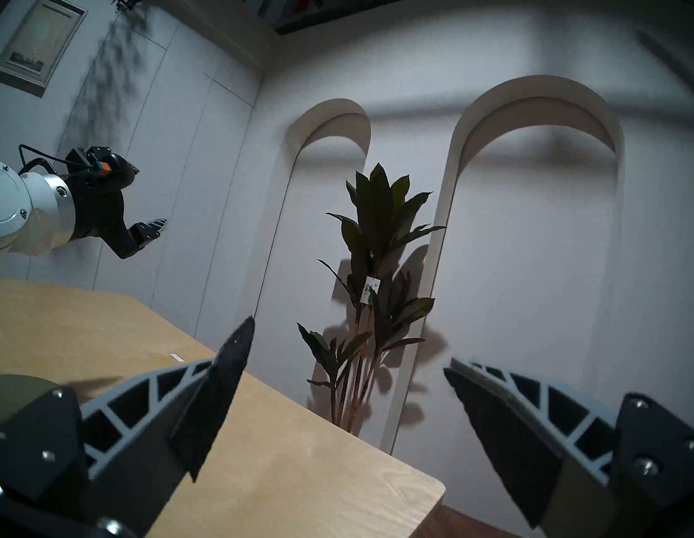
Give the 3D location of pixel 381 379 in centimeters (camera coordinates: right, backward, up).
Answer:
(17.2, -149.3, -55.2)

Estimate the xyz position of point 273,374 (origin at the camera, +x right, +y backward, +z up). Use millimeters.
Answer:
(-526, -2120, -752)

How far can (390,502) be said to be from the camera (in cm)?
30.5

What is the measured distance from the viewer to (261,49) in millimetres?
2386

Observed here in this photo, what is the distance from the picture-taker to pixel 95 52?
56.36 inches

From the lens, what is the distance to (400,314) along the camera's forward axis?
57.03 inches

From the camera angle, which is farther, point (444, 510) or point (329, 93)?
point (329, 93)

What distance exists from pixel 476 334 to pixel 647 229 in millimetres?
866

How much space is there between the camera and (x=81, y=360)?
0.44 m

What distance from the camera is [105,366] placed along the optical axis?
45.0 centimetres

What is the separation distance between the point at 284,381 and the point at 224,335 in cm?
56.6

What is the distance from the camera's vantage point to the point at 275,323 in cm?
219.3

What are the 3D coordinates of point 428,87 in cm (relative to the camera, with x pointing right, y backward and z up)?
(46.5, -165.4, 103.9)

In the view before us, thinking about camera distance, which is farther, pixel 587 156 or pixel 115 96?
pixel 115 96

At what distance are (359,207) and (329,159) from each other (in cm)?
101.0

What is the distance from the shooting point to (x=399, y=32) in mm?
1844

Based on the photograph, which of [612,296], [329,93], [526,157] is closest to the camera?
[612,296]

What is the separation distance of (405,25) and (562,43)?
1.01m

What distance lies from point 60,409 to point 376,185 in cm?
133.9

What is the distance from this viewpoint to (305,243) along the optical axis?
2171 mm

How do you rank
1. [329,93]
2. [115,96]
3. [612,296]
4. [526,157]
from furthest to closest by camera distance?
[329,93]
[115,96]
[526,157]
[612,296]

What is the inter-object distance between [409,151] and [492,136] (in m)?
0.47
